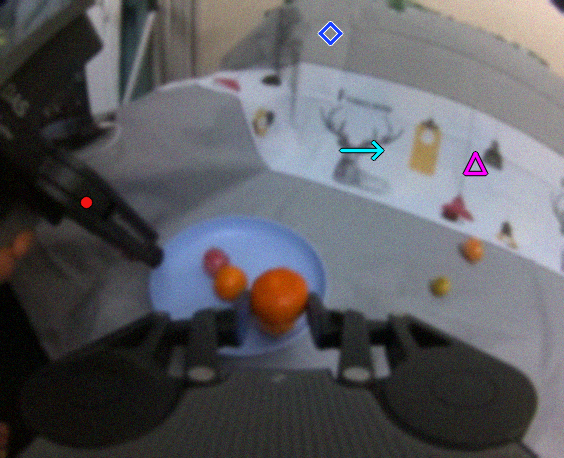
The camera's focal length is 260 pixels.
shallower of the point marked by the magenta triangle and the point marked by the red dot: point marked by the red dot
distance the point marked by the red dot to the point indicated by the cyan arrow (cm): 55.5
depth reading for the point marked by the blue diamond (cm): 48.8
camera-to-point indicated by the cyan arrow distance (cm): 52.5
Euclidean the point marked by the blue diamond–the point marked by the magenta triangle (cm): 45.1
